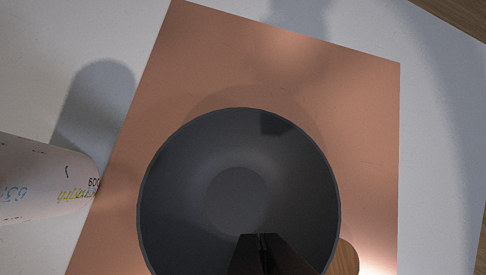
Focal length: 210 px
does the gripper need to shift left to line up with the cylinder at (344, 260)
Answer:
Nope.
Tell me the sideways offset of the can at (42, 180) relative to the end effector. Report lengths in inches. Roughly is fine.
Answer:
About 6 in left.
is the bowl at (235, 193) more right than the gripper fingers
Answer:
Nope.
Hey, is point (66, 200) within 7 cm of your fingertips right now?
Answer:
Nope.
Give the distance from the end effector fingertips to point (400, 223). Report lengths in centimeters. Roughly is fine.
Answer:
26 cm.
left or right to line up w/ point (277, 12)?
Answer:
Right, judging by the image.
